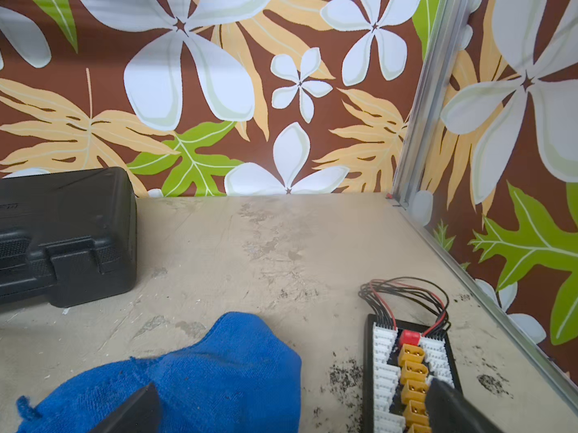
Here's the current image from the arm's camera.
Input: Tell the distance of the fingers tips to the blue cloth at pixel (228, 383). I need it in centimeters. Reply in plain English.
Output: The separation between the fingertips and the blue cloth at pixel (228, 383) measures 9.5 centimeters.
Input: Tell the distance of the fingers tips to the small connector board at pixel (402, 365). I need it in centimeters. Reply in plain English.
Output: The separation between the fingertips and the small connector board at pixel (402, 365) measures 15.0 centimeters.
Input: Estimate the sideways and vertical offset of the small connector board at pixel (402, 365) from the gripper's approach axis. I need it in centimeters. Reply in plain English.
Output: The in-plane displacement from the gripper axis to the small connector board at pixel (402, 365) amounts to 8.5 centimeters to the right and 8.6 centimeters down.
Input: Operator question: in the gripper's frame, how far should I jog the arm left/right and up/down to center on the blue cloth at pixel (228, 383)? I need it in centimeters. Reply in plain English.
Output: The alignment correction needed for the blue cloth at pixel (228, 383) in gripper coordinates is 4.1 centimeters to the left and 6.4 centimeters down.
